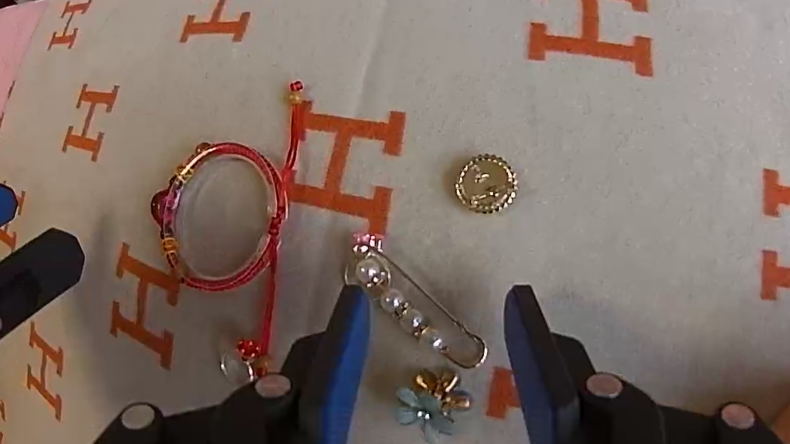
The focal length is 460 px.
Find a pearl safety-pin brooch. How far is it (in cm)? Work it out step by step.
Pixel: (368, 269)
Opposite edges: (352, 248), (472, 368)
Size in the image = √((472 - 352)² + (368 - 248)²) = 170 px
Actual size ≈ 5.6 cm
Depth = focal length · actual size / size in the image = 460 · 5.6 / 170 = 15.2 cm
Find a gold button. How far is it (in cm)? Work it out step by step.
Pixel: (486, 187)
Opposite edges: (455, 184), (517, 184)
Size in the image = 517 - 455 = 62 px
Actual size ≈ 2.0 cm
Depth = focal length · actual size / size in the image = 460 · 2.0 / 62 = 14.8 cm
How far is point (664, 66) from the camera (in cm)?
14.7
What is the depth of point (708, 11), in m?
0.15
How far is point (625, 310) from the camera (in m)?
0.13
